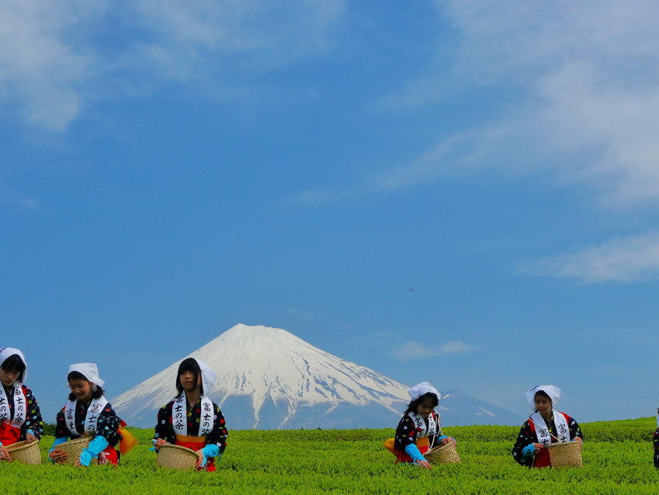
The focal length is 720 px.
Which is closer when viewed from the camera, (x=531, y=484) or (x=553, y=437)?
(x=531, y=484)

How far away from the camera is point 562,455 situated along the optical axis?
31.5 feet

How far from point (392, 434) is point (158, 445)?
13.1 m

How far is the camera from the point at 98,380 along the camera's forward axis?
8.87 metres

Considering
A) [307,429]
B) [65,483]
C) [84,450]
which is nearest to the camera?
[65,483]

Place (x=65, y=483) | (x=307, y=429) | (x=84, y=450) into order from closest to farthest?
(x=65, y=483) < (x=84, y=450) < (x=307, y=429)

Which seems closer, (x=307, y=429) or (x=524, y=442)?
(x=524, y=442)

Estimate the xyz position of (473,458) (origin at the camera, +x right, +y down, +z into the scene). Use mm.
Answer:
(2809, 4123, 14112)

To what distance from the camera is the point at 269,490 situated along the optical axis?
7576 millimetres

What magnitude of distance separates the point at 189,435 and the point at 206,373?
30.2 inches

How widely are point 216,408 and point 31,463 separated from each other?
7.39ft

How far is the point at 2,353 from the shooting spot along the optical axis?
9.08 metres

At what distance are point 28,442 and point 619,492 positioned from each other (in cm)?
687

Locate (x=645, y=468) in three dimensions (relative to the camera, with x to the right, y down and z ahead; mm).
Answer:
(4459, 3128, 10208)

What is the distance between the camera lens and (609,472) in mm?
9834

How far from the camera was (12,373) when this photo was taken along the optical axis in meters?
9.02

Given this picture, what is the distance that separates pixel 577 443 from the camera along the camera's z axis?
953 centimetres

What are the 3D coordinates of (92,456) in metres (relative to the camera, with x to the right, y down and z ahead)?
(-2.81, 2.48, 8.51)

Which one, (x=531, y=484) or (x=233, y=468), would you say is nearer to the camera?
(x=531, y=484)

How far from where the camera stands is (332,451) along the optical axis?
1655 centimetres

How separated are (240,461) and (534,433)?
5.07 metres

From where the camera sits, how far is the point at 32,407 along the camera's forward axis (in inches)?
366

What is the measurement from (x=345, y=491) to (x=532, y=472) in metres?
2.83
